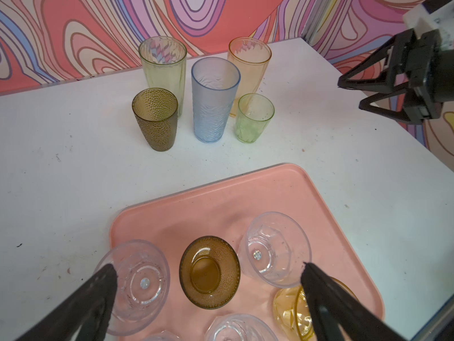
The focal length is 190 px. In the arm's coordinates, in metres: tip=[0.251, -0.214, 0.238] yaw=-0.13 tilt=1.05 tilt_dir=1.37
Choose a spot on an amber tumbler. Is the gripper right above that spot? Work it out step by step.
Amber tumbler: pixel (155, 105)
Spot straight below the gripper: (191, 292)
Error right in the image ≈ -0.083 m
Error up in the image ≈ 0.292 m
Image right, in the arm's axes = (cos(yaw), sin(yaw)) = (cos(-0.13), sin(-0.13)) = (0.992, -0.130)
Image up, in the arm's axes = (-sin(yaw), cos(yaw)) = (0.130, 0.992)
Move = error right × image right + error up × image up = -0.083 × (0.992, -0.130) + 0.292 × (0.130, 0.992) = (-0.044, 0.300) m
Target = tip + move = (0.251, -0.214) + (-0.044, 0.300) = (0.207, 0.086) m
Distance to move = √((-0.044)² + 0.300²) = 0.303 m
Lined up (within 0.02 m)? 0.303 ≥ 0.02, so no
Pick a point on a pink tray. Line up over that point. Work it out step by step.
Pink tray: pixel (170, 220)
Spot straight below the gripper: (191, 292)
Error right in the image ≈ -0.036 m
Error up in the image ≈ 0.101 m
Image right, in the arm's axes = (cos(yaw), sin(yaw)) = (cos(-0.13), sin(-0.13)) = (0.992, -0.130)
Image up, in the arm's axes = (-sin(yaw), cos(yaw)) = (0.130, 0.992)
Move = error right × image right + error up × image up = -0.036 × (0.992, -0.130) + 0.101 × (0.130, 0.992) = (-0.023, 0.105) m
Target = tip + move = (0.251, -0.214) + (-0.023, 0.105) = (0.228, -0.109) m
Distance to move = √((-0.023)² + 0.105²) = 0.107 m
Lined up already (within 0.02 m)? 0.107 ≥ 0.02, so no
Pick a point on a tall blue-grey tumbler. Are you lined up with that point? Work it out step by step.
Tall blue-grey tumbler: pixel (215, 75)
Spot straight below the gripper: (191, 292)
Error right in the image ≈ 0.031 m
Error up in the image ≈ 0.326 m
Image right, in the arm's axes = (cos(yaw), sin(yaw)) = (cos(-0.13), sin(-0.13)) = (0.992, -0.130)
Image up, in the arm's axes = (-sin(yaw), cos(yaw)) = (0.130, 0.992)
Move = error right × image right + error up × image up = 0.031 × (0.992, -0.130) + 0.326 × (0.130, 0.992) = (0.073, 0.319) m
Target = tip + move = (0.251, -0.214) + (0.073, 0.319) = (0.324, 0.105) m
Distance to move = √(0.073² + 0.319²) = 0.327 m
Lined up (within 0.02 m)? 0.327 ≥ 0.02, so no
